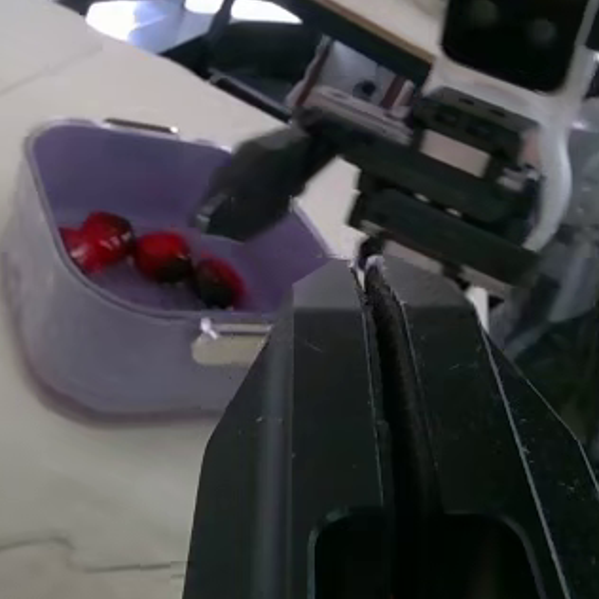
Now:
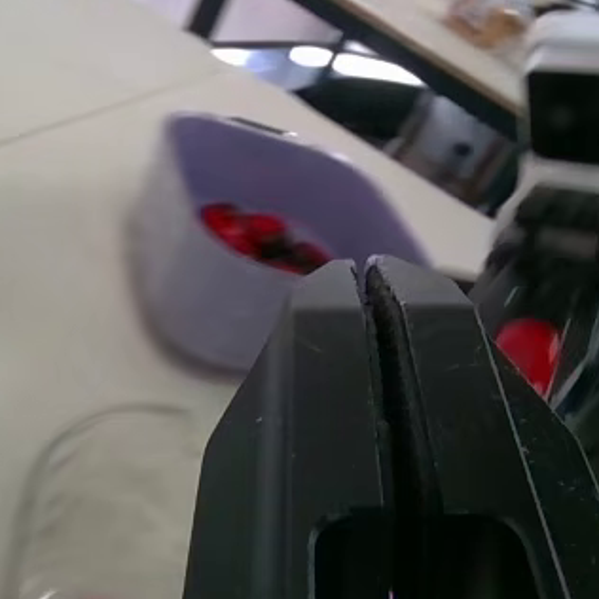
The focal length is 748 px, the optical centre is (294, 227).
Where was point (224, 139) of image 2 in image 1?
[101, 147]
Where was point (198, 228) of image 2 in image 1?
[70, 274]
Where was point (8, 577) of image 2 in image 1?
out of view
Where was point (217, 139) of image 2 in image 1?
[92, 149]
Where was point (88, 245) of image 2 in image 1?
out of view
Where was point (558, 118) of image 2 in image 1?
moved
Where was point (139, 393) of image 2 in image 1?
[25, 461]
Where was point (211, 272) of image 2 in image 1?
[91, 321]
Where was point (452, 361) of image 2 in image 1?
on the gripper
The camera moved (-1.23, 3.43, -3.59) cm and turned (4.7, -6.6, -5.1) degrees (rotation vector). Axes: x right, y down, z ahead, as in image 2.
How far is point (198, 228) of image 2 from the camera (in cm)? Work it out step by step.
Same point in image 1: (70, 274)
Lens distortion: small
Corrected for the turn = (70, 274) rotated by (-4.7, 6.6, 5.1) degrees = (154, 318)
Parallax in y = 318 − 228 = 90 px
Pixels from centre = 318 − 227 = 91 px
Depth = (focal length × move down − pixels from centre × move ahead) ÷ parallax = (748 × 3.43 − 91 × (-3.59)) ÷ 90 = (2565.64 − (-326.69)) ÷ 90 = 2892.33 ÷ 90 = 32.1 cm
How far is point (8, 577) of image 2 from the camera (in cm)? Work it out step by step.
Same point in image 1: out of view, so can't triangulate
Depth by eye ≈ 23.8 cm
